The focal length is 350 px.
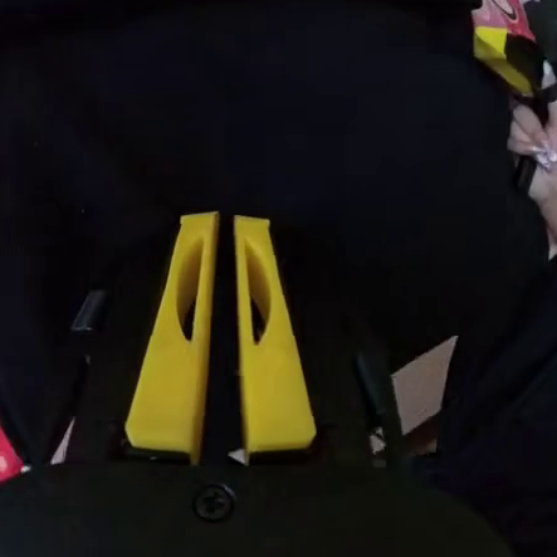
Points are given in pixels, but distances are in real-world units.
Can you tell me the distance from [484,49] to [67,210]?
1.590 ft

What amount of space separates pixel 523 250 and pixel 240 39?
18.39 inches

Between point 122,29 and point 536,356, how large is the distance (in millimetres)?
728

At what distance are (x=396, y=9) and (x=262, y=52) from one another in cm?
18.7

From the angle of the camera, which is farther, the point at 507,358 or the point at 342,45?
the point at 507,358

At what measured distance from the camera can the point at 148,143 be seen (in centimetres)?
22.4

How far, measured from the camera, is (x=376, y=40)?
297mm

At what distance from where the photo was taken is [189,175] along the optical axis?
0.240m

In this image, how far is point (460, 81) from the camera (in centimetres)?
35.1

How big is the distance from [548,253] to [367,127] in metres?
0.428

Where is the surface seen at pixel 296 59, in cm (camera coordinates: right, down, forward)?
(1.9, -18.2, 26.3)

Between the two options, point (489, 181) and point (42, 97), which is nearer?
point (42, 97)

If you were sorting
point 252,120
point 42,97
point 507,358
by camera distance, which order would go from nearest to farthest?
point 42,97, point 252,120, point 507,358

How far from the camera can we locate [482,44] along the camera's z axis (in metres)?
0.339

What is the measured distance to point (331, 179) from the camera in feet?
0.953

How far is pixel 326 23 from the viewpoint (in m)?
0.271

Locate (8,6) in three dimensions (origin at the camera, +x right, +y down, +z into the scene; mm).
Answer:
(-182, -181, 147)

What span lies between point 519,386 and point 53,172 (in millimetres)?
709

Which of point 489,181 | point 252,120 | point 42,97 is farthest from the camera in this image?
point 489,181

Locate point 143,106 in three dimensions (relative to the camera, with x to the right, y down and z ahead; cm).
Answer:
(-9.4, -12.0, 21.8)

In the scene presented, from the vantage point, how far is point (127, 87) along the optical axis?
0.210 metres

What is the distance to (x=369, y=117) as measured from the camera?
0.987 feet
